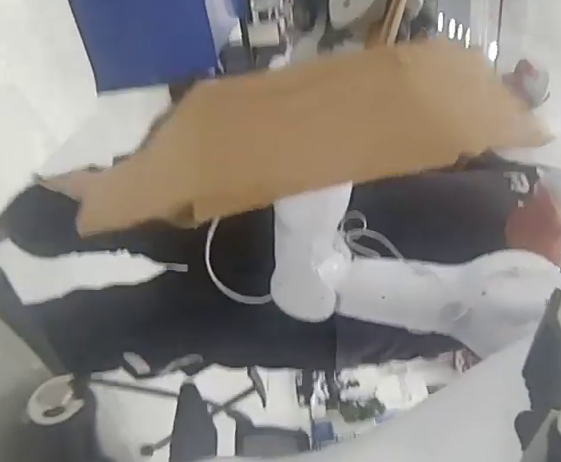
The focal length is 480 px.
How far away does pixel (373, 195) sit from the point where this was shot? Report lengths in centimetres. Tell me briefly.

From where the picture was taken, pixel (373, 195) is about 86.0cm away.

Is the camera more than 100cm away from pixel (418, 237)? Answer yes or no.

No

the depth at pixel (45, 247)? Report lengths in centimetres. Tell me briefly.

The camera is separated from pixel (45, 247) by 113.1cm.

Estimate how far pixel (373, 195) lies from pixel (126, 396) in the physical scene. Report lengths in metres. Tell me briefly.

Pixel (373, 195) lies at a distance from pixel (126, 396) of about 1.740m.

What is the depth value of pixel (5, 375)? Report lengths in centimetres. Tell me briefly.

Pixel (5, 375) sits 7.9cm from the camera.

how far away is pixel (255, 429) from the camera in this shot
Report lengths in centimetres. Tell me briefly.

The z-distance from the camera to pixel (255, 429) is 204.6cm.

